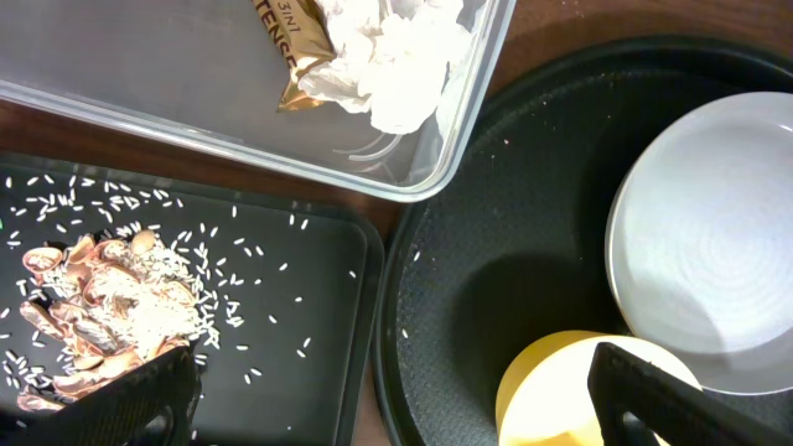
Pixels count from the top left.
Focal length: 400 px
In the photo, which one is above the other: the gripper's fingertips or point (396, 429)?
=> the gripper's fingertips
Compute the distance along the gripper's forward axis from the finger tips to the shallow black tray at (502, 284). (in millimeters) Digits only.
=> 147
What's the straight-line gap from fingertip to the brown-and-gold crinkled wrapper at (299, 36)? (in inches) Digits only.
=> 7.3
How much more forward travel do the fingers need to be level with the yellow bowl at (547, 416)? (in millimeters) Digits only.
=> 105
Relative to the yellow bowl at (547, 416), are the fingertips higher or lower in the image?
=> higher
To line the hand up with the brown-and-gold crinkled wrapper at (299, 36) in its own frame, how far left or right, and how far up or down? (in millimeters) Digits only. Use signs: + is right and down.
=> -52, -68
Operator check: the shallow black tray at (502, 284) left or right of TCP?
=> right
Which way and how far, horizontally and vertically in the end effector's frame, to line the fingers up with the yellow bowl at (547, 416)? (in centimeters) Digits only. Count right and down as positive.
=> 9.7, 15.2
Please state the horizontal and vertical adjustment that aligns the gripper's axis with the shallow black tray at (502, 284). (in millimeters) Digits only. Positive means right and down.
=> 69, 78
